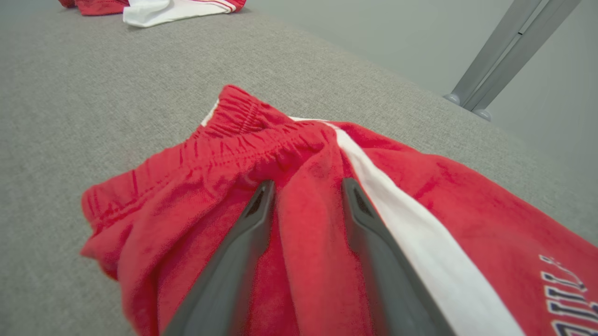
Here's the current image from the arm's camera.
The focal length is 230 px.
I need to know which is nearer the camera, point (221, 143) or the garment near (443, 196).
point (221, 143)
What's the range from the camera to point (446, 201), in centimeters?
13 cm
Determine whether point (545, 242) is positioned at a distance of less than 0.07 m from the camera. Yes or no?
no
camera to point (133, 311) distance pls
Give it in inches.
3 in
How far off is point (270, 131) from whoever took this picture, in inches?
4 in
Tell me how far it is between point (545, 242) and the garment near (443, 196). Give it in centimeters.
6 cm
